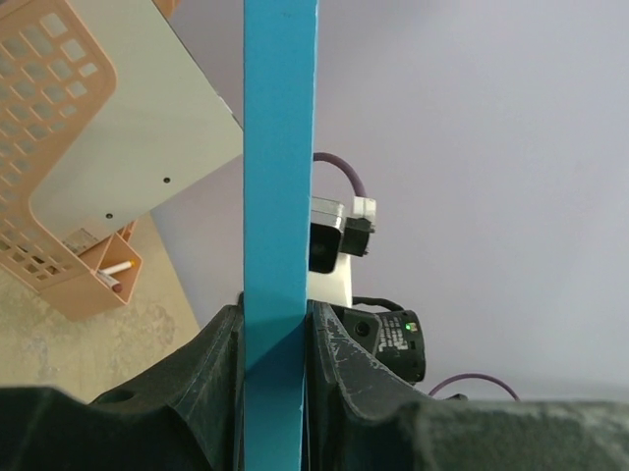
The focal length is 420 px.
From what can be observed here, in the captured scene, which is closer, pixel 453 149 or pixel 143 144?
pixel 143 144

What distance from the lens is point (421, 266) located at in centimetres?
78.0

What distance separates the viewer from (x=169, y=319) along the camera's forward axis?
75.7 cm

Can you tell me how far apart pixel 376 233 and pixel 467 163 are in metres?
0.196

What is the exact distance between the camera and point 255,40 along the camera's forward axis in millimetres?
105

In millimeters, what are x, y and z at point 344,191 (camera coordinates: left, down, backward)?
(-53, -79, -771)

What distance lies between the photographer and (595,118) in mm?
691

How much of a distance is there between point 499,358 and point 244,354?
0.789 m

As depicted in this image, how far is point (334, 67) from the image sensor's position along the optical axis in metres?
0.735

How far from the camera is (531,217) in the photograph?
0.735m

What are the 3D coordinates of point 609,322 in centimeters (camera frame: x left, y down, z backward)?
(-51.8, 15.3, -74.9)

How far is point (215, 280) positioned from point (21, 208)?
0.452 metres

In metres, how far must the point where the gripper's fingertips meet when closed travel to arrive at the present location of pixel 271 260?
0.034

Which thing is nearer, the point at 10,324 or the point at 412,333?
the point at 412,333

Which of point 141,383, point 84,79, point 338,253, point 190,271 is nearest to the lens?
point 141,383

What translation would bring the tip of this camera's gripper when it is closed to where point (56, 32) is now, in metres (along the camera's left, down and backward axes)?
(0.190, -0.185, -0.174)

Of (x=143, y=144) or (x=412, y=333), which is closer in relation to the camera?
(x=412, y=333)

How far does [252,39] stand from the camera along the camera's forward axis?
0.345 feet

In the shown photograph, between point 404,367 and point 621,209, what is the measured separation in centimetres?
61.7

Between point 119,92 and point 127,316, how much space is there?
37.3 centimetres

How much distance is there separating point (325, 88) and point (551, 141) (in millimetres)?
388

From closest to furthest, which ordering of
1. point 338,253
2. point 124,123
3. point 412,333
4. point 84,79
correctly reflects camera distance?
point 338,253 → point 412,333 → point 84,79 → point 124,123

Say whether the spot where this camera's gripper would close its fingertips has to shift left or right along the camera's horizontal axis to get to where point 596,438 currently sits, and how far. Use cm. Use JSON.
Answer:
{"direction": "right", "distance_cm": 3.3}

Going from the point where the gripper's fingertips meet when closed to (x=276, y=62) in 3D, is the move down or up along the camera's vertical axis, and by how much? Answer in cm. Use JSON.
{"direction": "up", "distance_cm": 7.0}

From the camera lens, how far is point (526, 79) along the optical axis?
69.4cm

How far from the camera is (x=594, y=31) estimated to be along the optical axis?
66.7cm

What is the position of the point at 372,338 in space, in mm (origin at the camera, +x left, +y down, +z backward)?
(-33, 59, -242)
